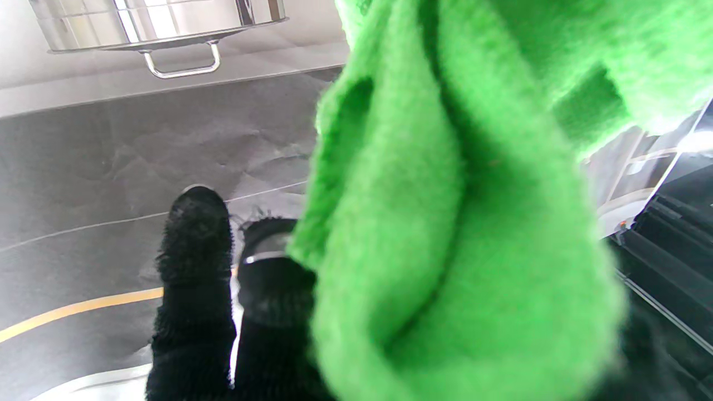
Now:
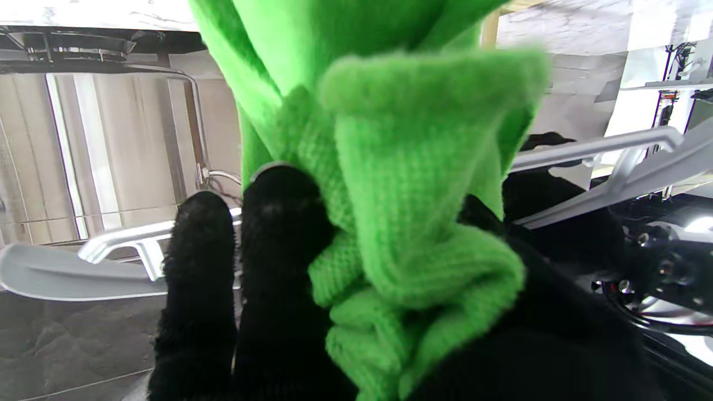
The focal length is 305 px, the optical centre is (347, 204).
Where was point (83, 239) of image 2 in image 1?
[134, 44]
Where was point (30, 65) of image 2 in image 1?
out of view
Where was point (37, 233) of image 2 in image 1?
[80, 32]
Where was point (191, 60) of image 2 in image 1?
out of view
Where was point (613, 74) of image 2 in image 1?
out of view
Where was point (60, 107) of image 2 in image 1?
out of view
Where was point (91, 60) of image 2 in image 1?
out of view
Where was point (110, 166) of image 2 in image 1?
out of view
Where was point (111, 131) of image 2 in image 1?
out of view
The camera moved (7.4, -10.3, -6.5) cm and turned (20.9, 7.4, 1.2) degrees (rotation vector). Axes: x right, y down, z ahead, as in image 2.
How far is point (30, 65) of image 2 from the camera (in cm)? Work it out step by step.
Same point in image 1: out of view, so can't triangulate
Estimated depth ≈ 38.7 cm
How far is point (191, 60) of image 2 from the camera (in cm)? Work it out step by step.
Same point in image 1: out of view, so can't triangulate
Estimated depth ≈ 45.6 cm
